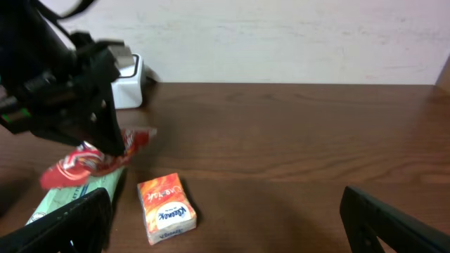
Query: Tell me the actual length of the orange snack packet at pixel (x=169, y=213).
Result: 69 mm.
